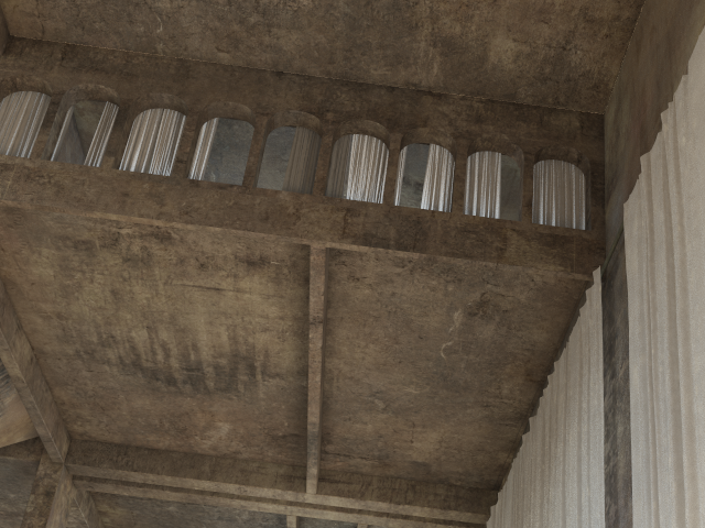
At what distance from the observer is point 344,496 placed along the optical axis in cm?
1767

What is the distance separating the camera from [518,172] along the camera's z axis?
57.4ft

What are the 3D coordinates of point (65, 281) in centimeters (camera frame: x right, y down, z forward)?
(-410, 26, 1421)

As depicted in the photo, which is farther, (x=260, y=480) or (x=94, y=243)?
(x=260, y=480)

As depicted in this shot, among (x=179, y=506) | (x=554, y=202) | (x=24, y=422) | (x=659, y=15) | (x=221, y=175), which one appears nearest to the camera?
(x=659, y=15)

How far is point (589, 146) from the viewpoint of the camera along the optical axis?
13174 mm

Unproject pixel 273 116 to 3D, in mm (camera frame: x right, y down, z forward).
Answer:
(-1017, -1879, 13235)

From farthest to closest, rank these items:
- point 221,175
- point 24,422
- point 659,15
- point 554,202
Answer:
point 221,175 > point 24,422 > point 554,202 > point 659,15

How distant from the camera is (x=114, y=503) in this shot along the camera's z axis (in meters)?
20.4

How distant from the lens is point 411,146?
17342mm

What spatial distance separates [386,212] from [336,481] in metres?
7.32

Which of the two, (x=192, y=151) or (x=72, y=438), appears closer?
(x=192, y=151)

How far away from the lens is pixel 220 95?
526 inches

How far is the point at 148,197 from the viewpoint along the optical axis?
12.2 meters

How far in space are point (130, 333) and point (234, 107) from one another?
4005 millimetres

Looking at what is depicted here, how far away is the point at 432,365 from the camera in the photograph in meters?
14.8

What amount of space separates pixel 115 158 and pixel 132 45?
1.89 metres

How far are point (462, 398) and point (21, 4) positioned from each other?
831 centimetres

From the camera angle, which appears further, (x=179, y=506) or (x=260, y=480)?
(x=179, y=506)

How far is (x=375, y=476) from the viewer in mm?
17964

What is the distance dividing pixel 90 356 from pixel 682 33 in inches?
397

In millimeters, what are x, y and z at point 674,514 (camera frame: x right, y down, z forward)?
(2509, 1919, 7247)

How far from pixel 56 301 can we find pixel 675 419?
9.87 m
